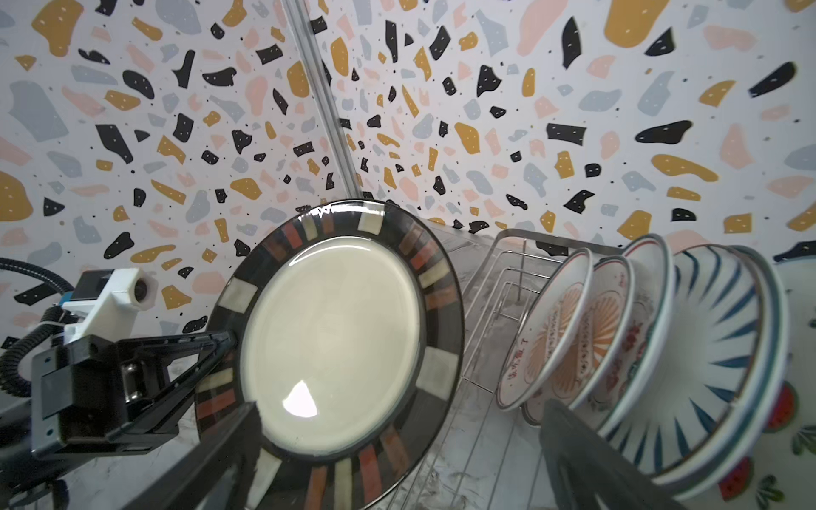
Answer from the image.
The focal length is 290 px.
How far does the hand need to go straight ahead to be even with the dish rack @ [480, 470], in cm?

11.7 cm

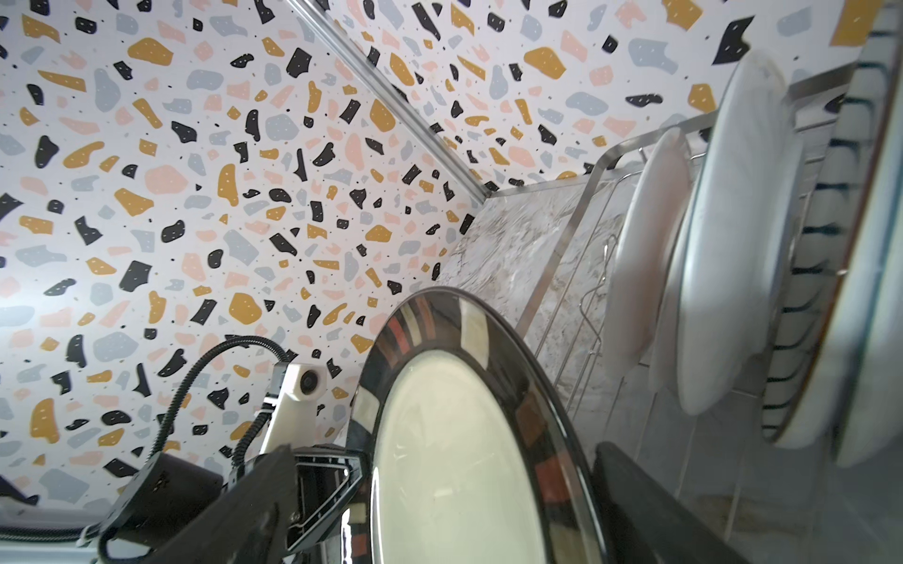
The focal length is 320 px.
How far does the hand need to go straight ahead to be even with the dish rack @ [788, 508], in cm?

5.6 cm

